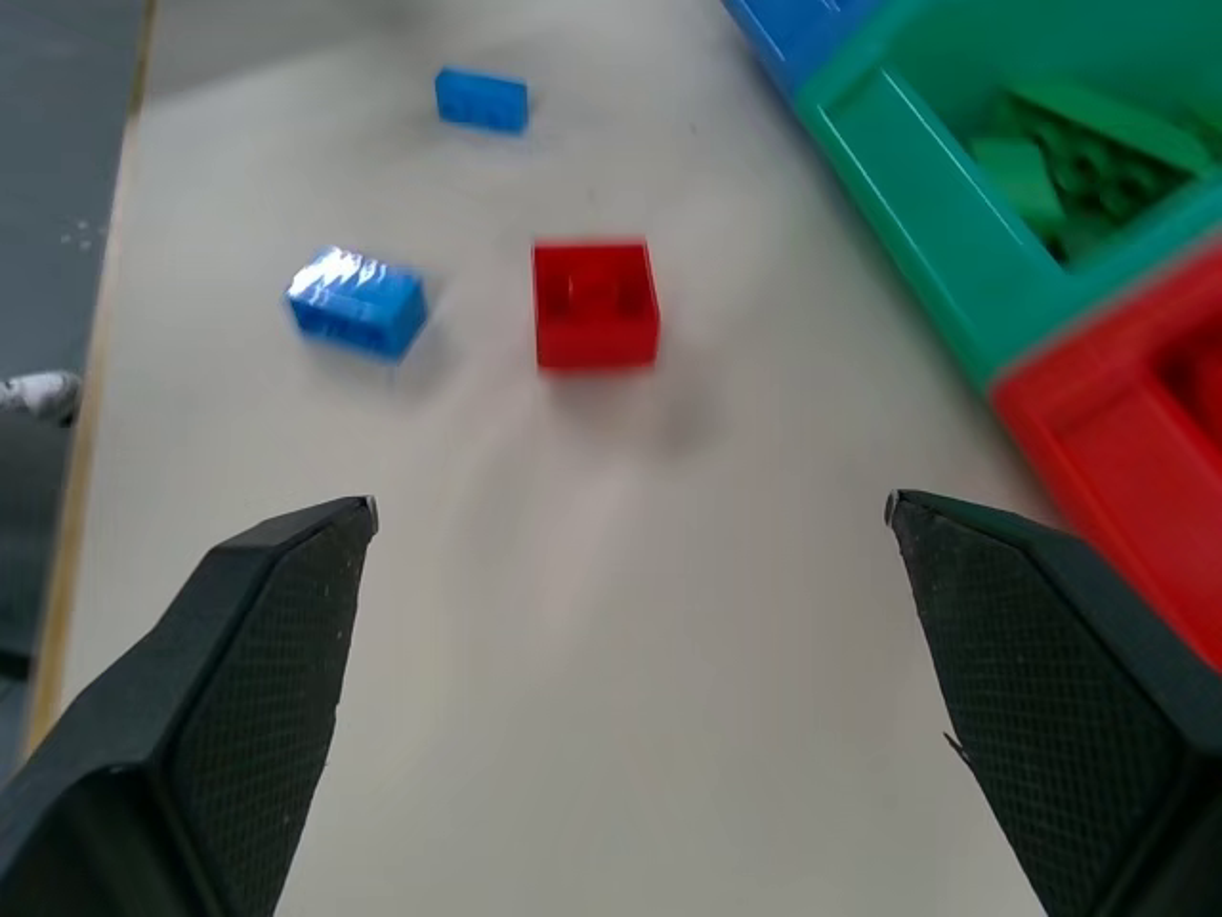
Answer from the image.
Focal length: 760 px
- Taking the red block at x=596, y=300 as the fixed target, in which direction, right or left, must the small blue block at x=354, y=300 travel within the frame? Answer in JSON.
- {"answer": "right"}
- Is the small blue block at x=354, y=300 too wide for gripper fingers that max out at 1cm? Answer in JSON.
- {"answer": true}
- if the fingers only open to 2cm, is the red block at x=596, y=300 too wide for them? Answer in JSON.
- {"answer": true}
